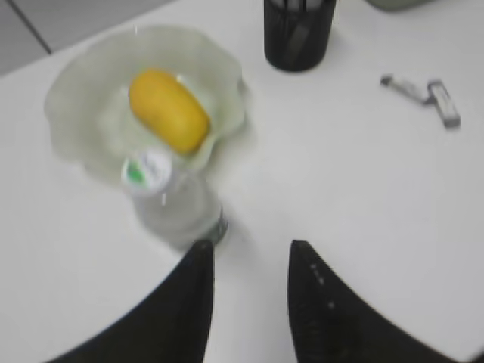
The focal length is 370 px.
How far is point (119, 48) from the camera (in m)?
0.44
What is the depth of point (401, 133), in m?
0.41
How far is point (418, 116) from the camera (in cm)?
41.7
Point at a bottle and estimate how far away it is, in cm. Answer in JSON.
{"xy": [177, 206], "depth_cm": 24.8}
